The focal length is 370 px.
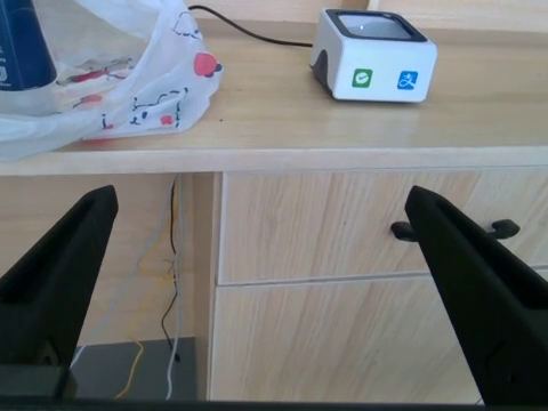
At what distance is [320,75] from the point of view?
0.412 meters

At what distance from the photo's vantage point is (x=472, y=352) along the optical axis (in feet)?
0.326

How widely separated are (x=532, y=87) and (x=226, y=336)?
1.465 feet

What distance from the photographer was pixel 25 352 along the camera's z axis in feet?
0.217

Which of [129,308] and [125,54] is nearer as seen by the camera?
[125,54]

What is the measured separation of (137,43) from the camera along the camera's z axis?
41.2cm

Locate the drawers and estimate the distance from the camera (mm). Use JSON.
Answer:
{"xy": [329, 228], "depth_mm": 357}

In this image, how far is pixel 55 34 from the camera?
1.300 feet

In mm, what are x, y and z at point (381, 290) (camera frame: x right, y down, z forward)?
(120, 98, 437)

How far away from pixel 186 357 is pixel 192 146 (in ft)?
3.004

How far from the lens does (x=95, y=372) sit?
96.0 centimetres

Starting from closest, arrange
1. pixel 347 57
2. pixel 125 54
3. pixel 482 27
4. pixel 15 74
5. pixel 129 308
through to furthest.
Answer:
pixel 15 74, pixel 347 57, pixel 125 54, pixel 482 27, pixel 129 308

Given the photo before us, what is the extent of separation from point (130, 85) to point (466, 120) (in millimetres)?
300

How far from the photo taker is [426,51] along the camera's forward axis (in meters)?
0.364

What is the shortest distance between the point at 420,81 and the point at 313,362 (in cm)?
37.0

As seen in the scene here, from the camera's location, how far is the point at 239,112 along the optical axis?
0.335 meters

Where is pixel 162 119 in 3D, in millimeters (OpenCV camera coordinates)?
(-87, -66, 280)

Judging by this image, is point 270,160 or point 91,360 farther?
point 91,360
